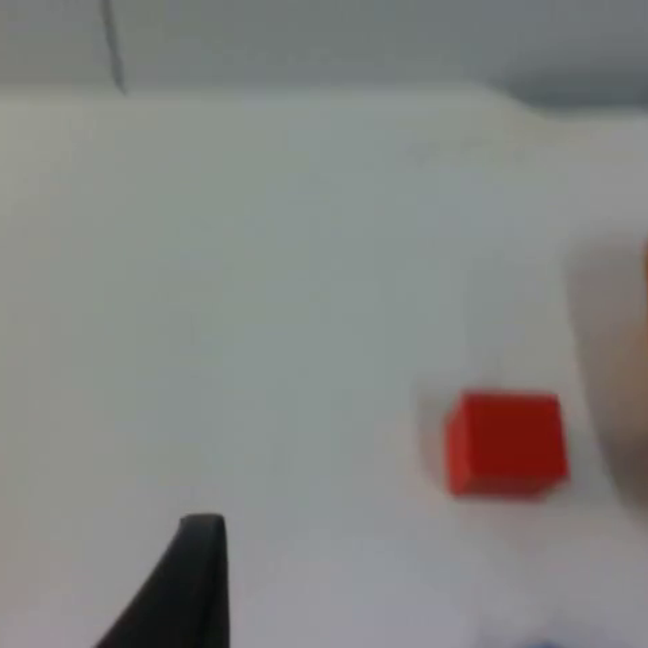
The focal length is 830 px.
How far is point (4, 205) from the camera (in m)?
0.580
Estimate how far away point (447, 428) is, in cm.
48.3
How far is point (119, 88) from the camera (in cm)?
62.2
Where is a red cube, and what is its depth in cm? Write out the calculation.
Pixel: (504, 435)
Opposite edges: (446, 444), (563, 444)
Size in the image = 563 - 446 = 117 px
True size ≈ 6.5 cm
Distance from the camera = focal length × true size / size in the image = 830 × 6.5 / 117 = 46.1 cm
